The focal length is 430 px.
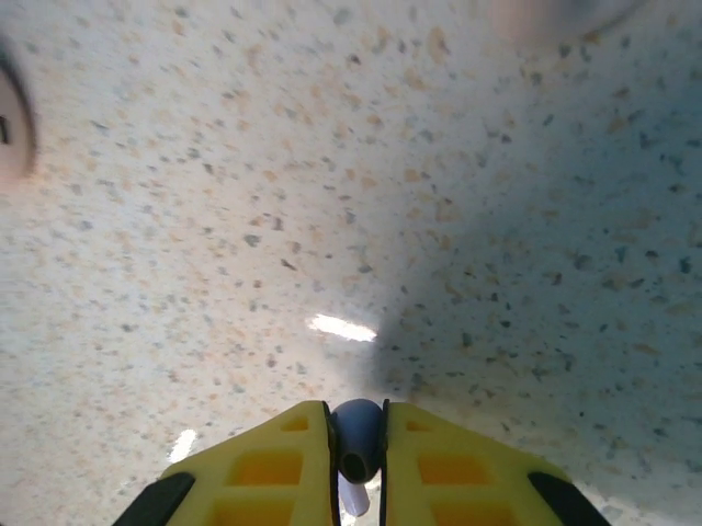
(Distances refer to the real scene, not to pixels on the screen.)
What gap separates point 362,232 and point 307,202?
15mm

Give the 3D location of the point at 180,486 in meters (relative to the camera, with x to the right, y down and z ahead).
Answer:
(-0.024, 0.030, 0.059)

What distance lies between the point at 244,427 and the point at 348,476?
60 mm

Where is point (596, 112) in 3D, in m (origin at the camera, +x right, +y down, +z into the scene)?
(0.038, -0.025, 0.067)

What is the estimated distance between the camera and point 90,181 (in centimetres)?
13.3

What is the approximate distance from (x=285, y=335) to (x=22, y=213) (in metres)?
0.120

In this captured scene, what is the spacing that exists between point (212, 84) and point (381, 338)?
0.234ft

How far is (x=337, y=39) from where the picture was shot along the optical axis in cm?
8.3

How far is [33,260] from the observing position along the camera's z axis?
0.164m

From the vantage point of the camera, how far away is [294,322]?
110 millimetres

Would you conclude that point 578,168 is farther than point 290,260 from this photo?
No

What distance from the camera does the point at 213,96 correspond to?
10.1cm

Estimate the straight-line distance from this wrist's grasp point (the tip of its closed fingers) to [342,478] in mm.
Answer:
11

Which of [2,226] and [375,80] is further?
[2,226]

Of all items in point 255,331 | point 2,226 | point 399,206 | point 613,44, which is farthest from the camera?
point 2,226

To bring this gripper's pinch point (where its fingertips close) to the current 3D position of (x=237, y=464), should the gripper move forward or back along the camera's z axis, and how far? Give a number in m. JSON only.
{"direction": "back", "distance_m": 0.026}

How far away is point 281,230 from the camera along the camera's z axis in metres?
0.103

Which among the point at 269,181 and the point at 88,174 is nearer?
the point at 269,181

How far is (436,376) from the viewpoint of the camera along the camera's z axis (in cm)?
9.5

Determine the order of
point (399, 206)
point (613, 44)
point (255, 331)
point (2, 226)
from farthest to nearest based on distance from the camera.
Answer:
point (2, 226)
point (255, 331)
point (399, 206)
point (613, 44)

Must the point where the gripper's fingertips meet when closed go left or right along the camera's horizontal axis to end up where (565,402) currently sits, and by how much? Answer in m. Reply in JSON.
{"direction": "right", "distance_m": 0.040}

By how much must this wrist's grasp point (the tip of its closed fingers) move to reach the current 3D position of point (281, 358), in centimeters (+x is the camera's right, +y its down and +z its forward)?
(-2.1, -1.0, 2.3)

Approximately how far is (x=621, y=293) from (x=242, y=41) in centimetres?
9.0

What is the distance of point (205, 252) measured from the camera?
11.8cm

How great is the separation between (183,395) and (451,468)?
10.3cm

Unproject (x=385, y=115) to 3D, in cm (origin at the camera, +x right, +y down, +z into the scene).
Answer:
(0.6, -2.9, 8.3)

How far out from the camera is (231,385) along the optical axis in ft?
0.424
